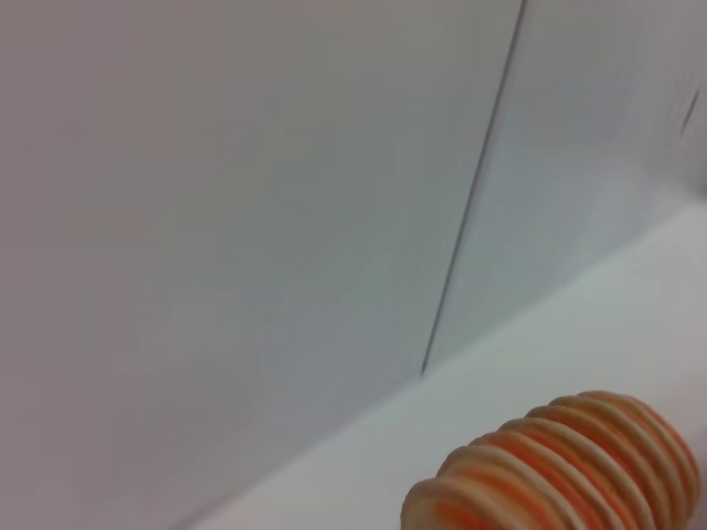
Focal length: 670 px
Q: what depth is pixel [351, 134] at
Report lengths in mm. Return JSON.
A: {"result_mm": 326}
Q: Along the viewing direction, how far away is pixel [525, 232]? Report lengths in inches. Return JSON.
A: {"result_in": 20.5}
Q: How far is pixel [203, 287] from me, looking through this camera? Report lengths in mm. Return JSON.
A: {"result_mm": 301}
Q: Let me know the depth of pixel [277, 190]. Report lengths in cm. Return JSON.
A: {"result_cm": 30.7}
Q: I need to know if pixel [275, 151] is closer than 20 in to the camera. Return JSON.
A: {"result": true}
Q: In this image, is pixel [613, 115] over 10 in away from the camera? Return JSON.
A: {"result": true}
